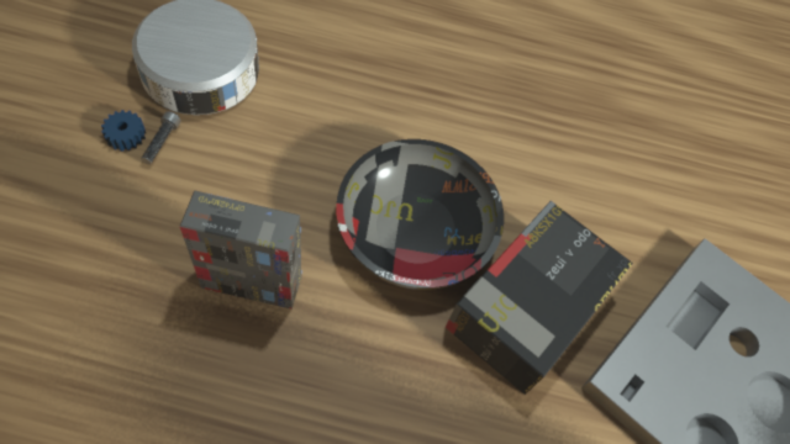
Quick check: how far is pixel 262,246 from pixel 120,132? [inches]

7 inches

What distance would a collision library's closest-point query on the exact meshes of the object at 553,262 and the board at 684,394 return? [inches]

1 inch

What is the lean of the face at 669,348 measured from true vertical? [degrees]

90 deg

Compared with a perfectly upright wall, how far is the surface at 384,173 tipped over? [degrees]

48 deg

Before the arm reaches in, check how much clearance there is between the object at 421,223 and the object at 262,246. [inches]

1 inch

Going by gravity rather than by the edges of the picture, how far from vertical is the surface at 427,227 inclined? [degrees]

90 deg

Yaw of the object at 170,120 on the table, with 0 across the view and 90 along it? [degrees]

72 deg

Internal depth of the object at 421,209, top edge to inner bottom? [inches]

1 inch

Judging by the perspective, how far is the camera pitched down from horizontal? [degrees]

62 deg

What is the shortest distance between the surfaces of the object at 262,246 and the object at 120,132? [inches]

4 inches

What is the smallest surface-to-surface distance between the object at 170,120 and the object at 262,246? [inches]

3 inches

